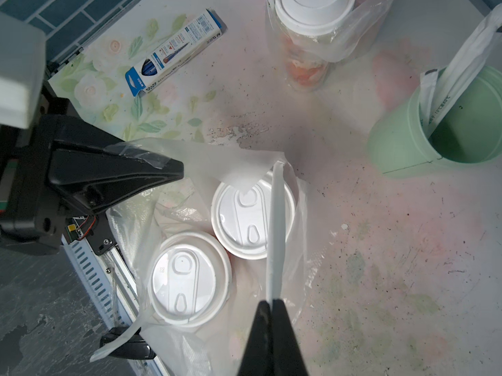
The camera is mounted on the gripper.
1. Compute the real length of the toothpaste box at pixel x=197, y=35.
Roughly 0.204 meters.
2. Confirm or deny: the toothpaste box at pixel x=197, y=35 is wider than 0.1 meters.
no
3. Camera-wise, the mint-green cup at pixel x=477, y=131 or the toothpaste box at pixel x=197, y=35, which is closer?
The mint-green cup, I think.
